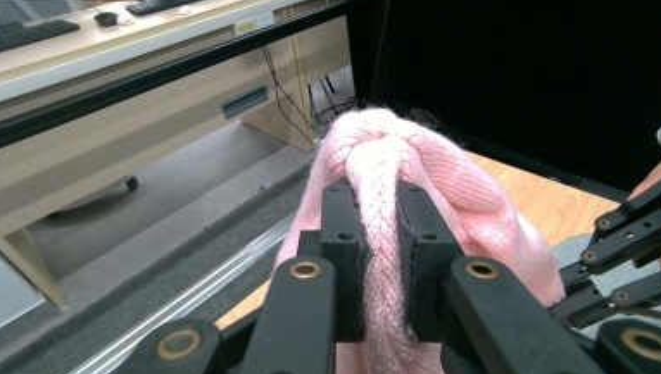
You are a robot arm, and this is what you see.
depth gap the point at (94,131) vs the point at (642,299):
94.7cm.
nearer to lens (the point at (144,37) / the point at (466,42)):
The point at (144,37).
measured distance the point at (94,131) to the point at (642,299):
131.2cm.
